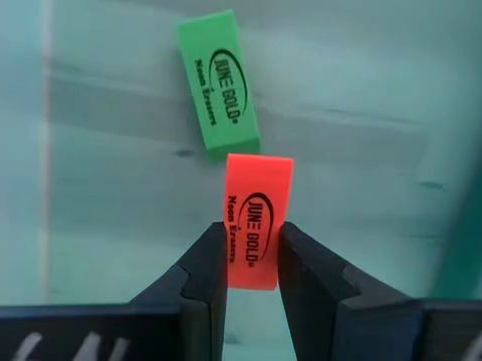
A gripper closing on the red-orange eraser at <259, 217> needs an opening of about 1.8 centimeters.
The distance from the camera to the red-orange eraser at <259, 217> comes out to 9.7 centimeters.
Seen from the camera, the green eraser at <218, 82> lies at a depth of 11.1 centimeters.
As the crow flies, the red-orange eraser at <259, 217> to the green eraser at <218, 82> is 4.8 centimeters.
